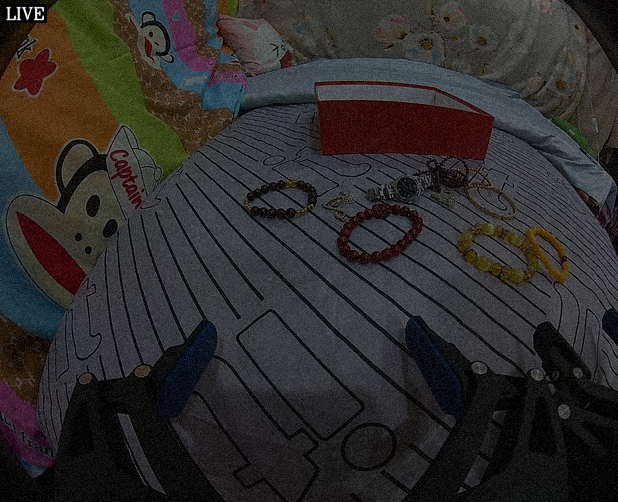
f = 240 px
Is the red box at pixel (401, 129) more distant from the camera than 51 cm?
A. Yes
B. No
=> B
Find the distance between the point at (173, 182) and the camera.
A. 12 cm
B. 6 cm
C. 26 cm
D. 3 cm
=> C
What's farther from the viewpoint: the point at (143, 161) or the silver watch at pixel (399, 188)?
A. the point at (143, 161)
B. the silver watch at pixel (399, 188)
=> A
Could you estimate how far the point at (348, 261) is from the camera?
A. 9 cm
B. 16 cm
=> B
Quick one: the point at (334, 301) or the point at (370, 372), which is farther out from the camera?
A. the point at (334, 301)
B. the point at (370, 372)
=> A
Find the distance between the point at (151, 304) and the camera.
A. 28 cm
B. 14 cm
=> B
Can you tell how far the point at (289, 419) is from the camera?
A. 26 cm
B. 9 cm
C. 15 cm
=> B
